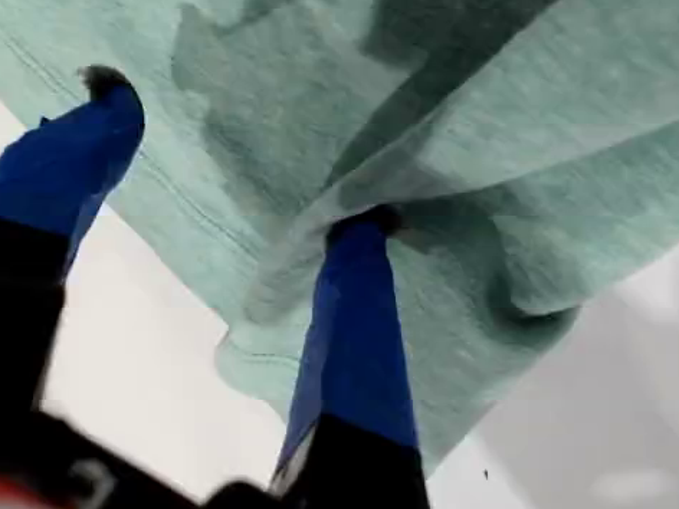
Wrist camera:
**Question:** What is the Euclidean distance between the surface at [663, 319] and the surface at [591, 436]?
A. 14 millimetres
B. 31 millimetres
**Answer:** B.

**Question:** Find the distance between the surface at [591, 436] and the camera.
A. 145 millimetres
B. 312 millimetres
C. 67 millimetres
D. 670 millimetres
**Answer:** A.

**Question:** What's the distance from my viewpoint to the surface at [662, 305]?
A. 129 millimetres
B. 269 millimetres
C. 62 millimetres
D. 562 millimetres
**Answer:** A.

